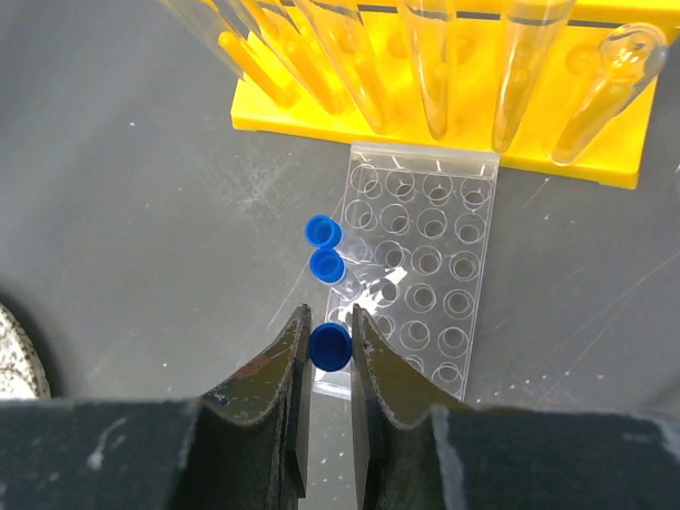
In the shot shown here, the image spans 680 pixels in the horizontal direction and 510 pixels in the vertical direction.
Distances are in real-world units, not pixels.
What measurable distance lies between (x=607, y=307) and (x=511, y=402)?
7.1 centimetres

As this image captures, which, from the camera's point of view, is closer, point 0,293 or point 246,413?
point 246,413

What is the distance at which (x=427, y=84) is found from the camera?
18.4cm

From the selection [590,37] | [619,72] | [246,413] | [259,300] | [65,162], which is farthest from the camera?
[65,162]

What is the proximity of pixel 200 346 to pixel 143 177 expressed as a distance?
0.407 feet

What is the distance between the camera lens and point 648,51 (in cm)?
13.1

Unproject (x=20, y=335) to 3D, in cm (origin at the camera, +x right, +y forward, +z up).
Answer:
(-22.4, 30.4, -5.7)

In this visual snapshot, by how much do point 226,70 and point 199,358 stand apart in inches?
7.51

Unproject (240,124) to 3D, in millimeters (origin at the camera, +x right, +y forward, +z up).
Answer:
(-63, 279, 83)

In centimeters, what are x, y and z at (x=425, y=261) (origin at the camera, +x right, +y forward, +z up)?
(4.4, 22.5, -0.3)

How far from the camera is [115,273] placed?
304mm

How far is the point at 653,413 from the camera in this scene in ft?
0.71

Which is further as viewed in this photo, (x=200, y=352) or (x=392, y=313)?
(x=200, y=352)

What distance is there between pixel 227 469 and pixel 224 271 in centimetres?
24.5

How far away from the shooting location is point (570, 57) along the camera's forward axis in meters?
0.22

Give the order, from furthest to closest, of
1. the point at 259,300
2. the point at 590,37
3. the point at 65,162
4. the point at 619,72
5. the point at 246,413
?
1. the point at 65,162
2. the point at 259,300
3. the point at 590,37
4. the point at 619,72
5. the point at 246,413

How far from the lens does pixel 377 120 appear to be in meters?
0.23

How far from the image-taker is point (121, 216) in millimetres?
306

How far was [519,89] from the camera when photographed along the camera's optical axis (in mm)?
169

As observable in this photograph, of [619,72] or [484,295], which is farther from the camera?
[484,295]

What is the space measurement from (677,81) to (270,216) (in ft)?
0.77

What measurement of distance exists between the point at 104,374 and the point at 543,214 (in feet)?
0.99

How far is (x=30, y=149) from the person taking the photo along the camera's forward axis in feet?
1.09
